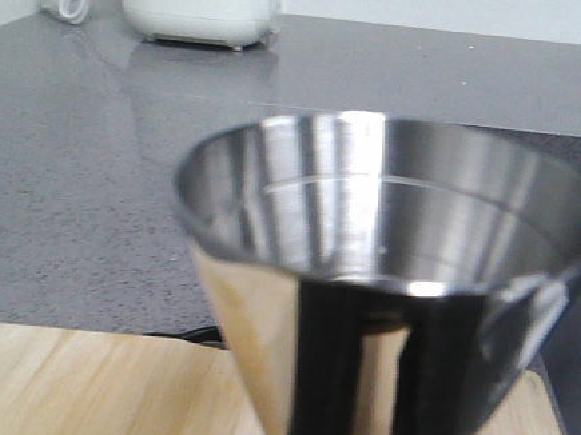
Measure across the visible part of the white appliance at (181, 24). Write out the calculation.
Actual size ≈ 19.1 cm
Edge pixels: (131, 24), (271, 24)
Size in pixels = 271 - 131 = 140 px
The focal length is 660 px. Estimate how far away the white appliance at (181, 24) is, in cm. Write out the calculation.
Distance from the camera = focal length × actual size / size in pixels = 660 × 19.1 / 140 = 90.0 cm
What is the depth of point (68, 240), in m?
0.43
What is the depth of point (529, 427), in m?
0.29
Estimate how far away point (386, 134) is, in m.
0.12
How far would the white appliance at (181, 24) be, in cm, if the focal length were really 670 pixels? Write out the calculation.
Distance from the camera = focal length × actual size / size in pixels = 670 × 19.1 / 140 = 91.4 cm
